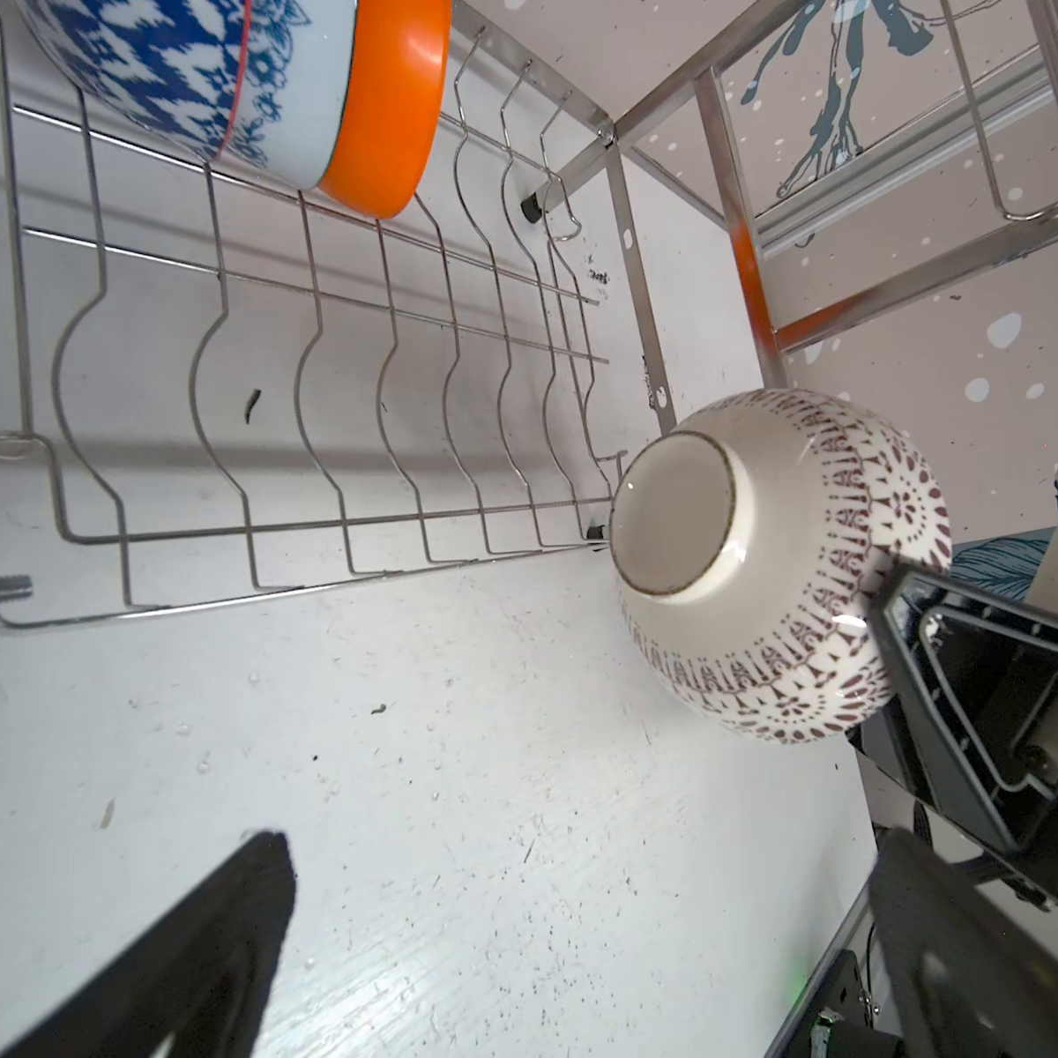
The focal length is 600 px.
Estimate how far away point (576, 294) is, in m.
0.45
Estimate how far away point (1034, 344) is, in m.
0.62
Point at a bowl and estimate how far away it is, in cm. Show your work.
Position in the image: (778, 501)
Opposite edges: (701, 712), (839, 400)
Span in pixels = √((839 - 701)² + (712 - 400)²) = 341 px
True span ≈ 9.9 cm
Distance = focal length · true span / span in pixels = 600 · 9.9 / 341 = 17.4 cm
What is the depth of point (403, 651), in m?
0.28
